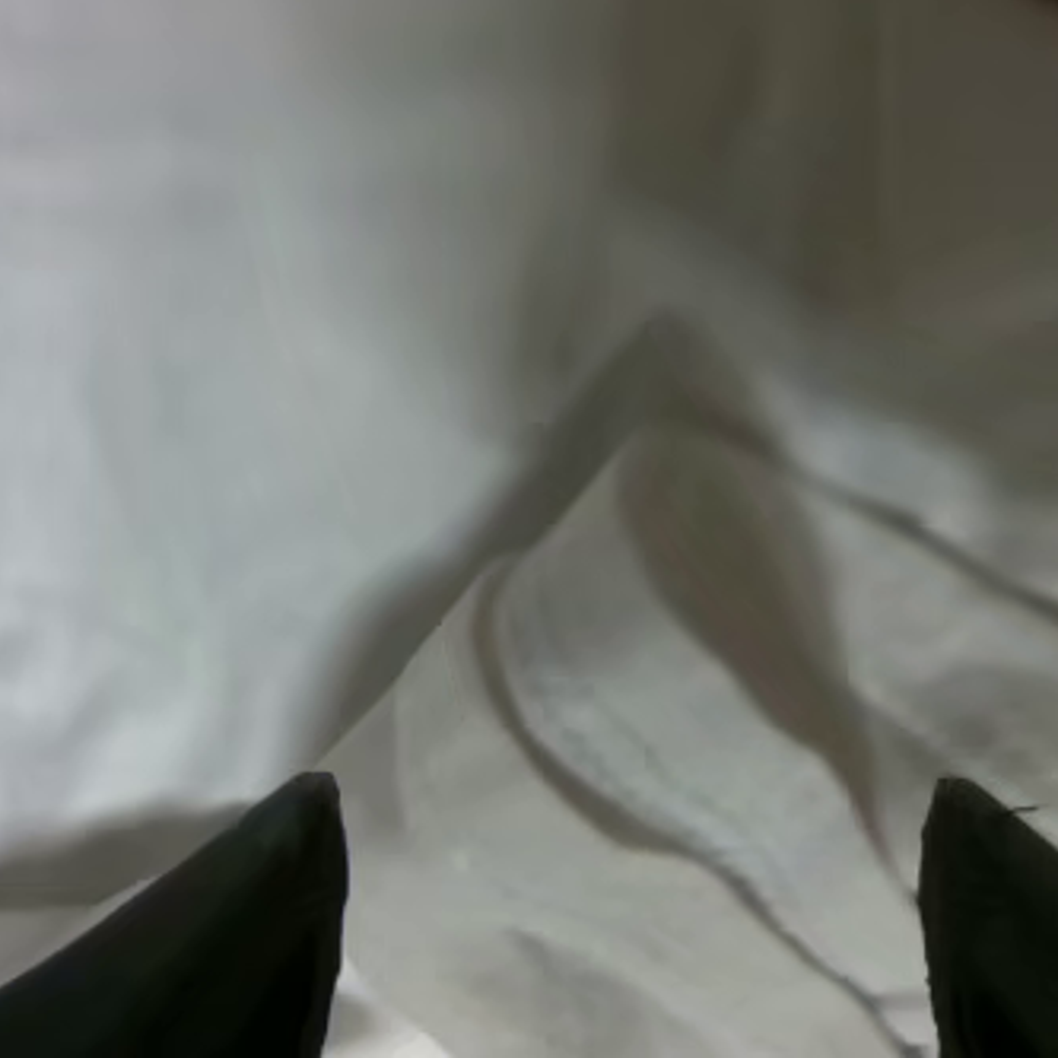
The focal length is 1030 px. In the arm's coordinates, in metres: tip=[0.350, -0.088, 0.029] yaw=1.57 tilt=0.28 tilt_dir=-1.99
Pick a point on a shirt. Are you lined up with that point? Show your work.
Shirt: pixel (265, 328)
Going straight down, the gripper lands at: (714, 664)
Offset right in the image: about -0.062 m
Offset up in the image: about 0.039 m
Image right, in the arm's axes = (cos(yaw), sin(yaw)) = (cos(1.57), sin(1.57)) = (0.001, 1.000)
Image up, in the arm's axes = (-sin(yaw), cos(yaw)) = (-1.000, 0.001)
Move = offset right * image right + offset up * image up = -0.062 * (0.001, 1.000) + 0.039 * (-1.000, 0.001) = (-0.039, -0.062) m
Goal = tip + move = (0.350, -0.088) + (-0.039, -0.062) = (0.311, -0.150) m
Length of the move = sqrt((-0.039)^2 + (-0.062)^2) = 0.073 m
Lined up (within 0.02 m)? 0.073 >= 0.02, so no
